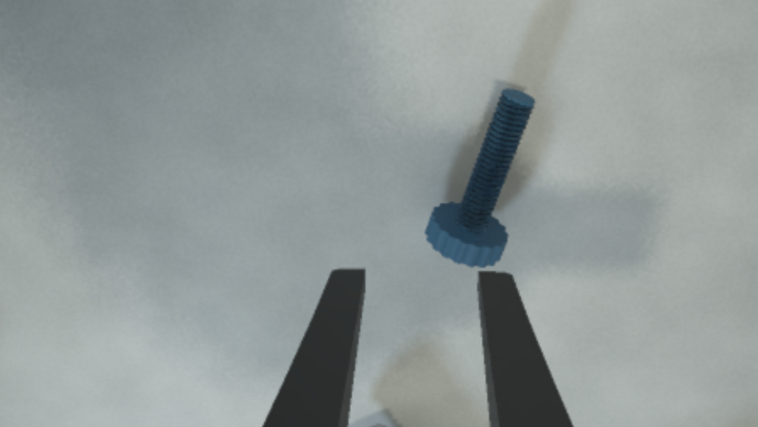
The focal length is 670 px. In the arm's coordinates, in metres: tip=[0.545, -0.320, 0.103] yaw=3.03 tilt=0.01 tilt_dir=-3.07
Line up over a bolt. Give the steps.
Bolt: pixel (471, 221)
Spot straight below the gripper: (420, 171)
Gap right in the image ≈ 0.012 m
Gap up in the image ≈ -0.006 m
Image right, in the arm's axes = (cos(yaw), sin(yaw)) = (cos(3.03), sin(3.03)) = (-0.994, 0.111)
Image up, in the arm's axes = (-sin(yaw), cos(yaw)) = (-0.111, -0.994)
Move = gap right × image right + gap up × image up = 0.012 × (-0.994, 0.111) + (-0.006) × (-0.111, -0.994) = (-0.011, 0.007) m
Goal = tip + move = (0.545, -0.320) + (-0.011, 0.007) = (0.534, -0.313) m
Distance to move = √((-0.011)² + 0.007²) = 0.013 m
Already lined up (within 0.02 m)? 0.013 < 0.02, so yes
